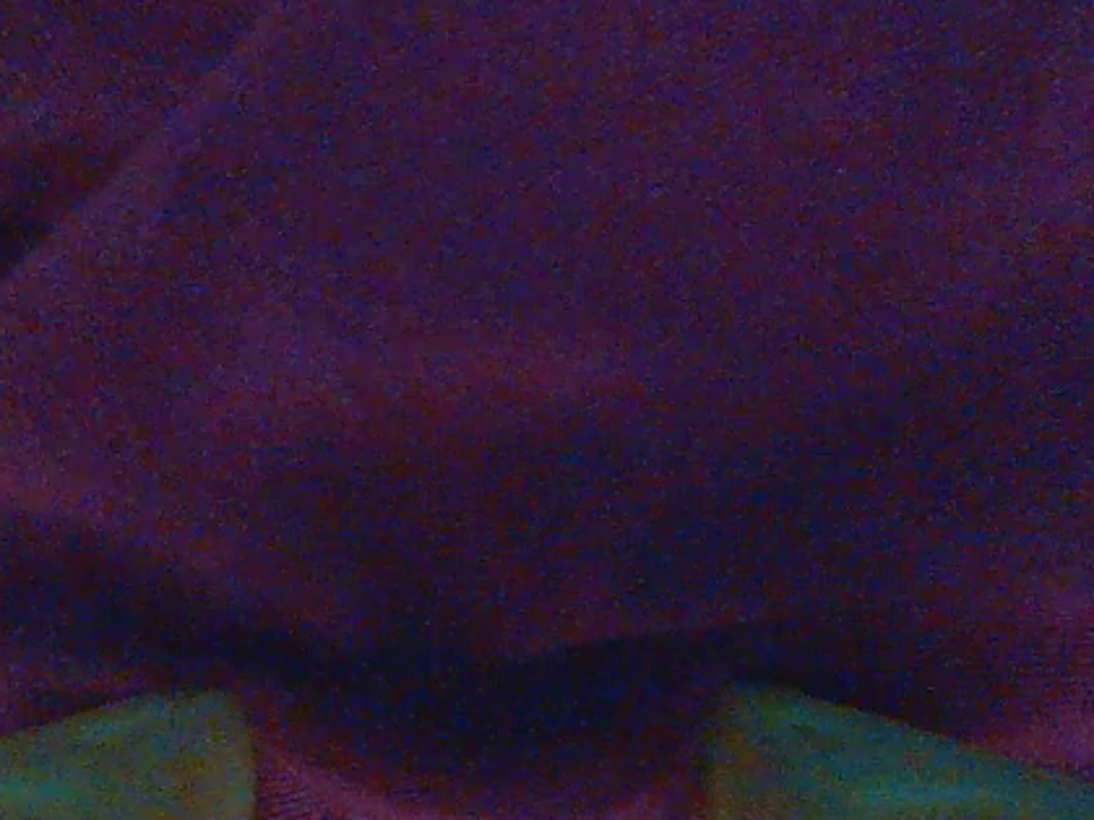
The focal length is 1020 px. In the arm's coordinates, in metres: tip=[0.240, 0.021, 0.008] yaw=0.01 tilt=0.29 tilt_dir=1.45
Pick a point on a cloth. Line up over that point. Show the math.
Cloth: pixel (451, 248)
Going straight down, the gripper lands at: (469, 735)
Gap right in the image ≈ -0.002 m
Gap up in the image ≈ 0.044 m
Image right, in the arm's axes = (cos(yaw), sin(yaw)) = (cos(0.01), sin(0.01)) = (1.000, 0.010)
Image up, in the arm's axes = (-sin(yaw), cos(yaw)) = (-0.010, 1.000)
Move = gap right × image right + gap up × image up = -0.002 × (1.000, 0.010) + 0.044 × (-0.010, 1.000) = (-0.002, 0.044) m
New position = tip + move = (0.240, 0.021) + (-0.002, 0.044) = (0.238, 0.065) m
Length of the move = √((-0.002)² + 0.044²) = 0.044 m
Already lined up (within 0.02 m)? 0.044 ≥ 0.02, so no
